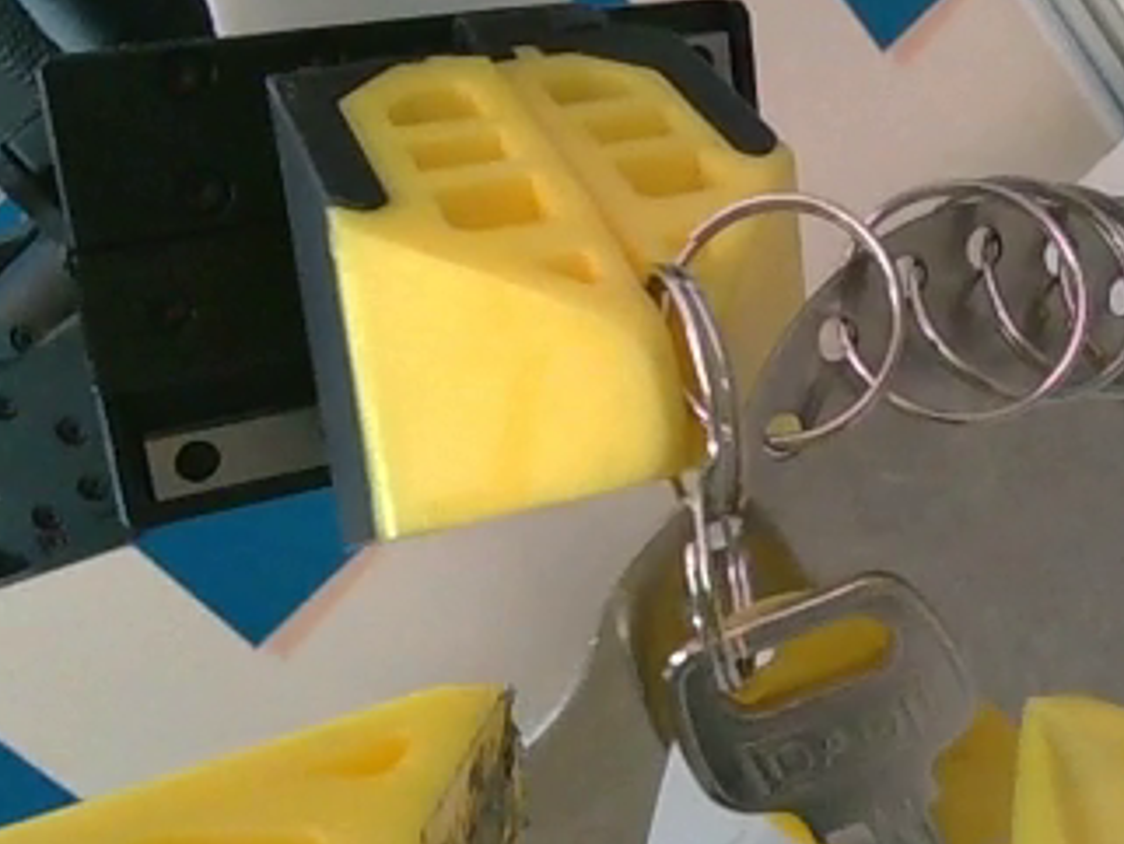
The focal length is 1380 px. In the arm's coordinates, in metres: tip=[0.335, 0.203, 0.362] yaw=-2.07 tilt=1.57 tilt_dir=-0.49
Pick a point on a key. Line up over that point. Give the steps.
Key: at (810, 772)
Where the gripper would land: below the image
Error right in the image ≈ -0.009 m
Error up in the image ≈ 0.016 m
Image right, in the arm's axes = (cos(yaw), sin(yaw)) = (cos(-2.07), sin(-2.07)) = (-0.479, -0.878)
Image up, in the arm's axes = (-sin(yaw), cos(yaw)) = (0.878, -0.479)
Move = error right · image right + error up · image up = -0.009 · (-0.479, -0.878) + 0.016 · (0.878, -0.479) = (0.018, 0.000) m
New position = tip + move = (0.335, 0.203) + (0.018, 0.000) = (0.353, 0.203) m
Length of the move = √(0.018² + 0.000²) = 0.018 m
Lined up before the move (within 0.02 m)? 0.018 < 0.02, so yes
